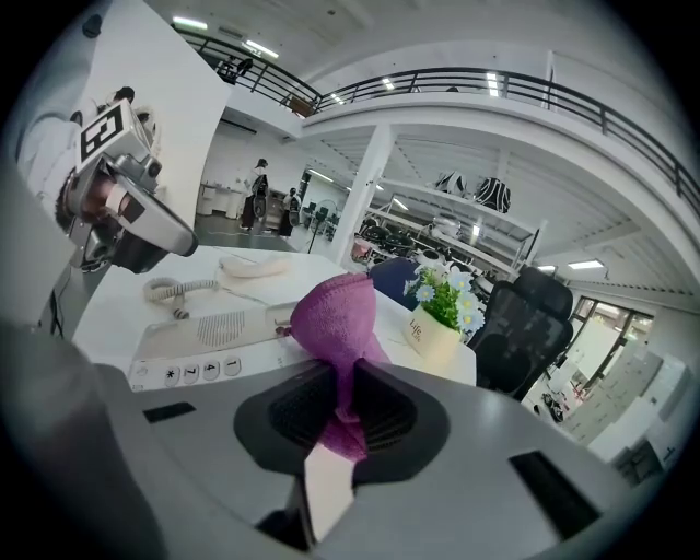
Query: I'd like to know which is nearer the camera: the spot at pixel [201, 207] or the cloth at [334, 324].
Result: The cloth at [334, 324] is closest.
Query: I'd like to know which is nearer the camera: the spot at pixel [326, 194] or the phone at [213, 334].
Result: The phone at [213, 334] is closest.
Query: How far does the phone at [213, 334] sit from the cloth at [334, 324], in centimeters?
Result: Somewhere around 13.2 centimeters.
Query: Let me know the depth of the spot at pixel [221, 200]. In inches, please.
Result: The spot at pixel [221, 200] sits about 135.1 inches away.
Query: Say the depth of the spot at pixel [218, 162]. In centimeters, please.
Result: I'd say 289.0 centimeters.
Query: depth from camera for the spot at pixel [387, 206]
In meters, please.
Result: 2.478 meters from the camera.
